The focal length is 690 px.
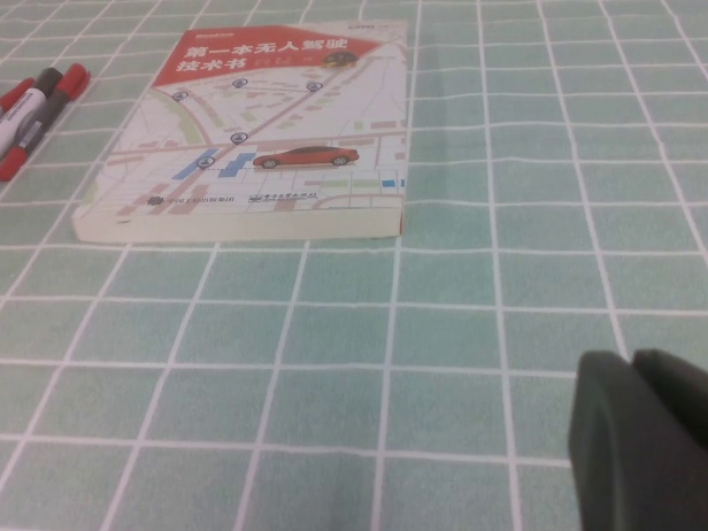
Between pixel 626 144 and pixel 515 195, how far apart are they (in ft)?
0.270

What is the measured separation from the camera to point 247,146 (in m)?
0.406

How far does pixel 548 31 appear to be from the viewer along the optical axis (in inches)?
20.80

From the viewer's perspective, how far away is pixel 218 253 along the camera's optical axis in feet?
1.182

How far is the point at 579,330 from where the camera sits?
29.9 centimetres

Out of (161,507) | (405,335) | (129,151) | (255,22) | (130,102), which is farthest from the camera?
(255,22)

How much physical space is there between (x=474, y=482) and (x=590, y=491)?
0.491 feet

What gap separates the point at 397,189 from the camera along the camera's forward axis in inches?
14.09

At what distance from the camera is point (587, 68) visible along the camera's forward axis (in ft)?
1.569

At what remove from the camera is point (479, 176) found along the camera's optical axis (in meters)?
0.392

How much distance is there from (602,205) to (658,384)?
0.283 meters

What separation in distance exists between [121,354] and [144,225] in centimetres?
8.2

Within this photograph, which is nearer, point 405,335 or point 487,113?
point 405,335

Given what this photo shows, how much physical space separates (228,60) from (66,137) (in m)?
0.123

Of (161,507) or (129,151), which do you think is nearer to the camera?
(161,507)

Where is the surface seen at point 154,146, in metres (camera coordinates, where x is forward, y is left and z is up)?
(0.418, 0.119, 0.071)

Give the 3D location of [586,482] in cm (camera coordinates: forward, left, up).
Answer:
(10.7, -3.6, -3.3)

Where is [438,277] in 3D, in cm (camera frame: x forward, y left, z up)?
(33.2, -4.0, -0.6)

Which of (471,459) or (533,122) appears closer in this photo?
(471,459)

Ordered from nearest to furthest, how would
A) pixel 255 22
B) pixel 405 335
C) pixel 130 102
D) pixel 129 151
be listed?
pixel 405 335 → pixel 129 151 → pixel 130 102 → pixel 255 22

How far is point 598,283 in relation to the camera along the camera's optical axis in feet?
1.050

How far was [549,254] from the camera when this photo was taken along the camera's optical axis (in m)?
0.338

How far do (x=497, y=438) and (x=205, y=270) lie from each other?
0.556 ft
